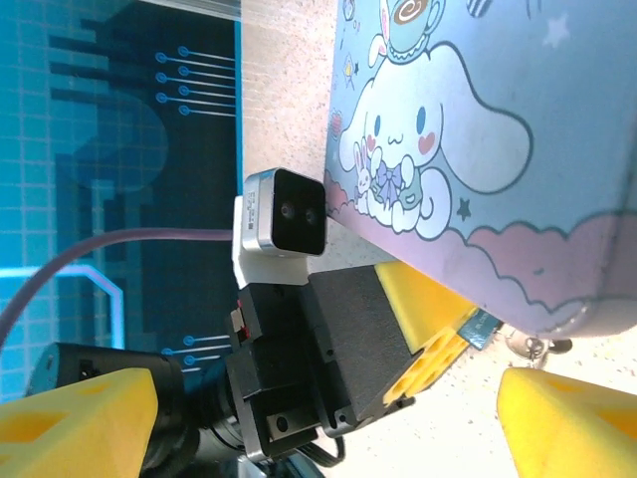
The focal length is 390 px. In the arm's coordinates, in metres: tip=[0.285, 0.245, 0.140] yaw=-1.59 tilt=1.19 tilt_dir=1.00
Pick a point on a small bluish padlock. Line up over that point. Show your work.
Small bluish padlock: pixel (485, 326)
Where the gripper would land: (635, 336)
Error right in the image ≈ -0.019 m
Error up in the image ≈ 0.007 m
Image right, in the arm's axes = (cos(yaw), sin(yaw)) = (cos(-1.59), sin(-1.59)) = (-0.019, -1.000)
Image up, in the arm's axes = (-sin(yaw), cos(yaw)) = (1.000, -0.019)
Move = error right · image right + error up · image up = -0.019 · (-0.019, -1.000) + 0.007 · (1.000, -0.019) = (0.007, 0.019) m
Target = tip + move = (0.285, 0.245) + (0.007, 0.019) = (0.292, 0.264) m
Length of the move = √(0.007² + 0.019²) = 0.02025 m
Lined up already (within 0.02 m)? 0.02025 ≥ 0.02, so no
